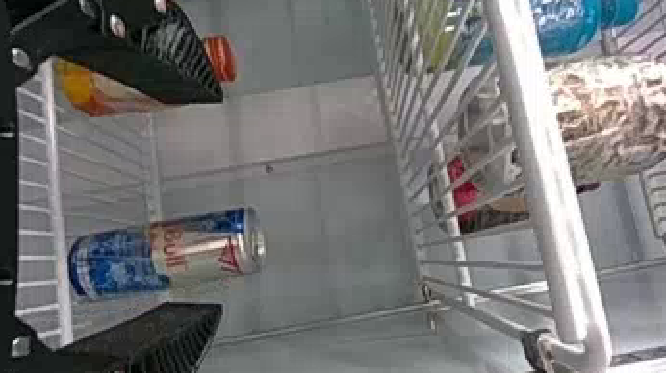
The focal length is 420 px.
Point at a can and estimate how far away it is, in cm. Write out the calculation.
Pixel: (183, 252)
Opposite edges: (161, 224), (172, 288)
Size in pixels = sqrt((172 - 161)^2 + (288 - 224)^2) = 65 px
Actual size ≈ 4.9 cm
Distance = focal length * actual size / size in pixels = 420 * 4.9 / 65 = 31.7 cm
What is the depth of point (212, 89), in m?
0.170
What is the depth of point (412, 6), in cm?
31.8
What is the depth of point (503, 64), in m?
0.145
